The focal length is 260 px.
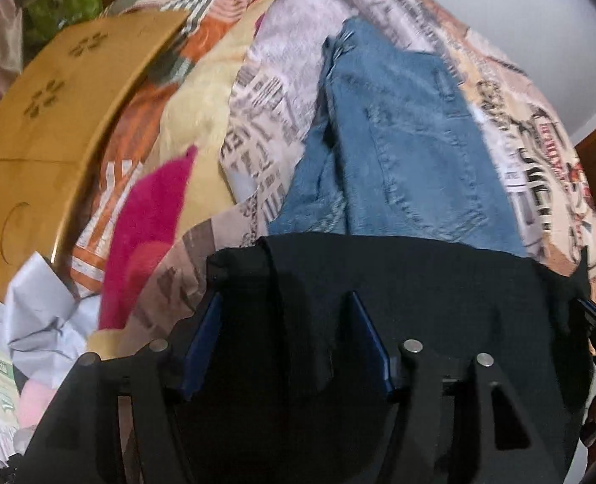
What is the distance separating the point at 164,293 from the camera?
116mm

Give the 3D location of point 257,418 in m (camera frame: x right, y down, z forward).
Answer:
(-0.016, 0.075, 0.090)

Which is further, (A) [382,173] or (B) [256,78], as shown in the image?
(B) [256,78]

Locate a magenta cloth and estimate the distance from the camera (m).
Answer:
(146, 228), 0.118 m

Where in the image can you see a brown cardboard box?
(45,135)

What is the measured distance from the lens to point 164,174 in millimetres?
129

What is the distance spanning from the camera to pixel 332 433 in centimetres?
8.8

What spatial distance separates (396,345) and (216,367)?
7.3 cm

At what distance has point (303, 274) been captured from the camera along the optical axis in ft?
0.382

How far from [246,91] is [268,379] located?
0.235 metres

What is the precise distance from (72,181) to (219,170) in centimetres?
18.8

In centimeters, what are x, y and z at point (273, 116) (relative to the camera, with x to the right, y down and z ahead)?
(-2.0, -10.6, 20.1)

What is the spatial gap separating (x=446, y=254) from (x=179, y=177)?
0.166 meters

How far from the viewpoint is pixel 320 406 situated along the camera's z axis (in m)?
0.095

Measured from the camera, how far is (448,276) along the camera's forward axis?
141 millimetres

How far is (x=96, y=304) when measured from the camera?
0.657 ft

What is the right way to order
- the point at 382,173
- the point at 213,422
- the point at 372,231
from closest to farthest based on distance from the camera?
the point at 213,422
the point at 372,231
the point at 382,173

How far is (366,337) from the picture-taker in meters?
0.090

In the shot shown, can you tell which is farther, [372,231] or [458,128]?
[458,128]
